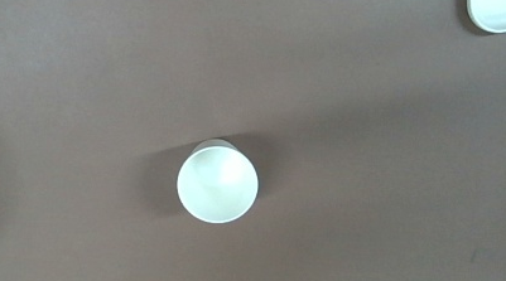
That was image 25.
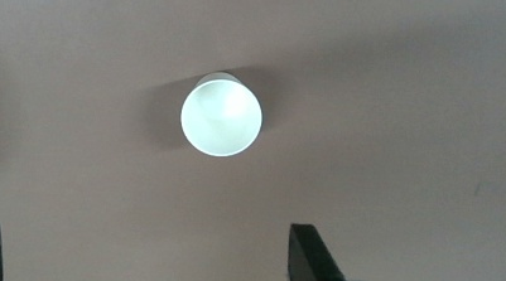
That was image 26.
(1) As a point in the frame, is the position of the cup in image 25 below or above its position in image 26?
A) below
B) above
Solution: A) below
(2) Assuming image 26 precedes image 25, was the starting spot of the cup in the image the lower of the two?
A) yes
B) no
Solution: B) no
